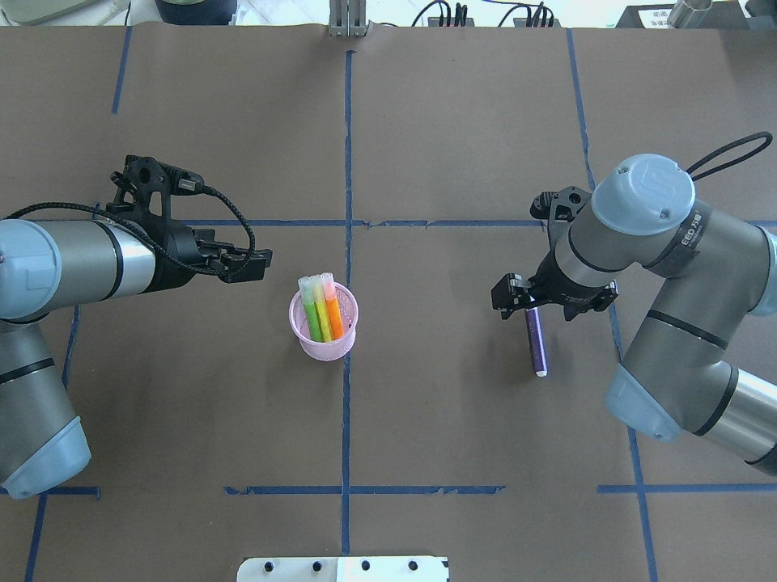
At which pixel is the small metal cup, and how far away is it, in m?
(684, 14), 1.076 m
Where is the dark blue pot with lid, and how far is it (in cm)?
(173, 11), 111.1 cm
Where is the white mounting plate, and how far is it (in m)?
(252, 568), 0.710 m
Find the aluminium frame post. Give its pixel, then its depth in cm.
(346, 18), 99.4 cm
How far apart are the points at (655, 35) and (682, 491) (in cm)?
79.8
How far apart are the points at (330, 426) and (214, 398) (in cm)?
16.9
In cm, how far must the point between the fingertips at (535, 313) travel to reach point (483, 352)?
9.2
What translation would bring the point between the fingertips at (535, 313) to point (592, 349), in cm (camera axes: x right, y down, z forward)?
9.0, 5.4, 2.5
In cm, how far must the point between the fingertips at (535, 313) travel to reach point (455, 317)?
11.5
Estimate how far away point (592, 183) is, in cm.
93.0
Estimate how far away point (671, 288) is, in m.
0.542
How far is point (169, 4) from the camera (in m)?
1.100
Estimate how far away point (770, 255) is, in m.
0.506
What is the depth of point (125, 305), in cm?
84.7
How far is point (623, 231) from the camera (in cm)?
52.8
